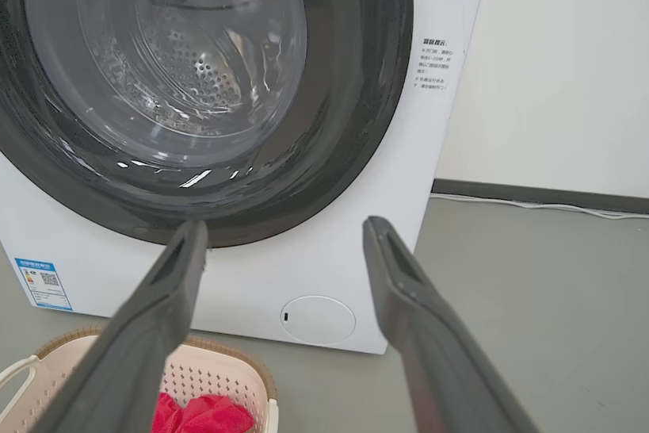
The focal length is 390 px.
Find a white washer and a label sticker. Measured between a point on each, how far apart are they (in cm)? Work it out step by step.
White washer: pixel (326, 19), depth ~ 35.2 cm
Label sticker: pixel (435, 55), depth ~ 36.7 cm
Offset across the image ~ 10.8 cm
Depth offset = 36.7 - 35.2 = 1.5 cm
Straight-line distance = sqrt(offset across the image**2 + depth offset**2) = sqrt(10.8**2 + 1.5**2) = 10.9 cm
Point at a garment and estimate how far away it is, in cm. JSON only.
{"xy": [203, 426], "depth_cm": 42.7}
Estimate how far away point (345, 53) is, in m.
0.362
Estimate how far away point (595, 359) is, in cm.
60.4
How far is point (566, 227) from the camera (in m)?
0.912
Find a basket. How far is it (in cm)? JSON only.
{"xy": [210, 368], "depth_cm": 47.8}
